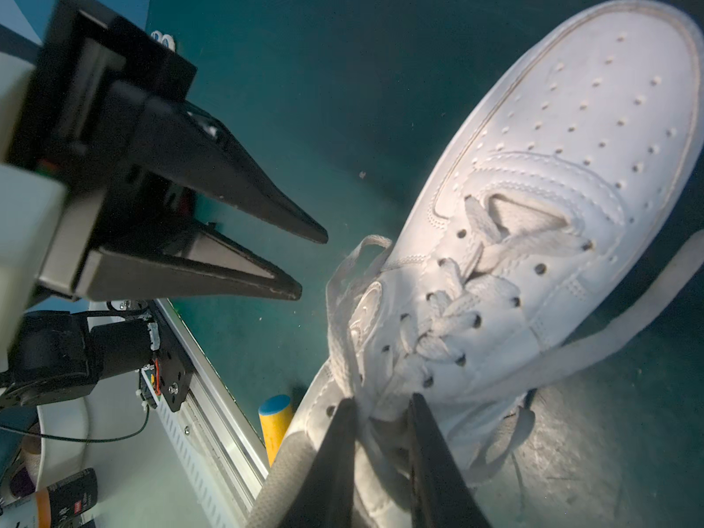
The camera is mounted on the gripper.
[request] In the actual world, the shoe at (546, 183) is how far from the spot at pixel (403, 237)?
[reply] I get 2.3 in.
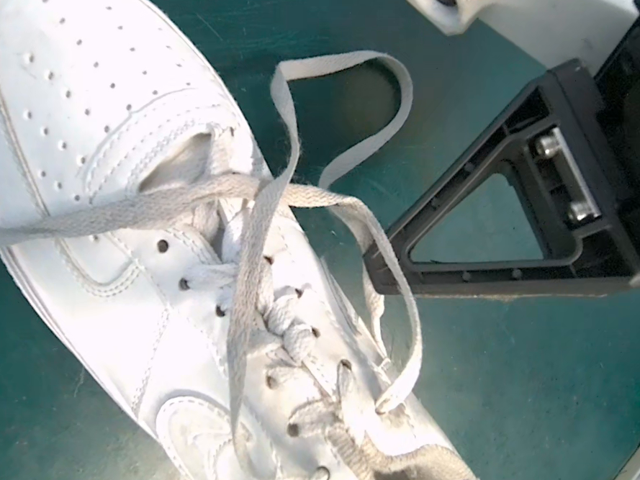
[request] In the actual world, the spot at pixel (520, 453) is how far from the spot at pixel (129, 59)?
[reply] I get 11.4 in.
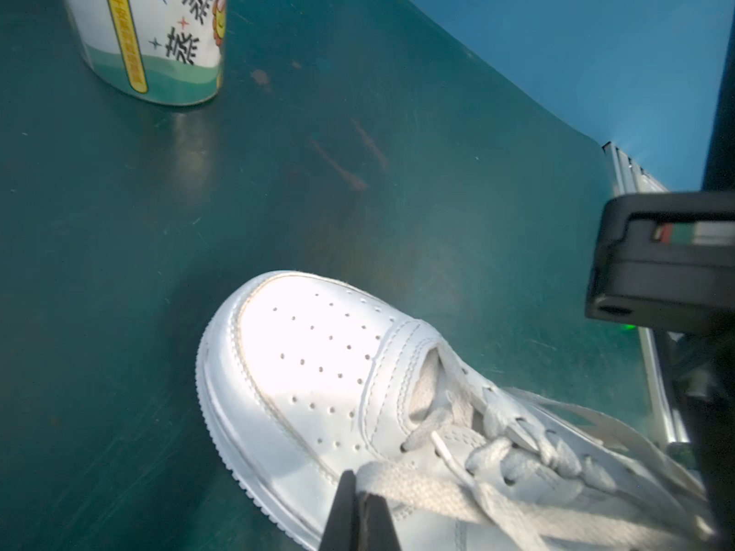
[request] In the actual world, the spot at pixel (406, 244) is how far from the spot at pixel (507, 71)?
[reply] I get 14.6 in.
